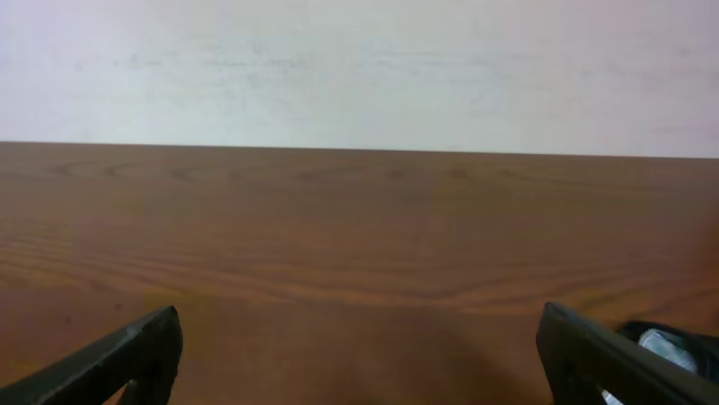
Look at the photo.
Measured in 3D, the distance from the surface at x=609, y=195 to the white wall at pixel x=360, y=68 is 38.8 cm.
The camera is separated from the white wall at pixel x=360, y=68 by 54.8 cm.
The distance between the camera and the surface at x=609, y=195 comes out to 48.0 cm.
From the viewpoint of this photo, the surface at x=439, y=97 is 55.8 cm away.
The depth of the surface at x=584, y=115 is 55.1 cm.
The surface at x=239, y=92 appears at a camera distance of 58.4 cm.
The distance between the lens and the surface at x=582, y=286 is 33.9 cm.
